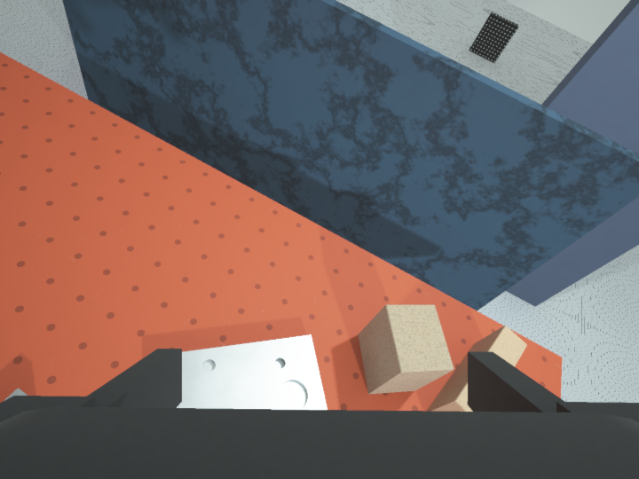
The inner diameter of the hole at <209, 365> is 0.012 m.
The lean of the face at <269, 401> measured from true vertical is 90 degrees.
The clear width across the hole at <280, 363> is 0.011 m.
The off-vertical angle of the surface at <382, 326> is 0 degrees.
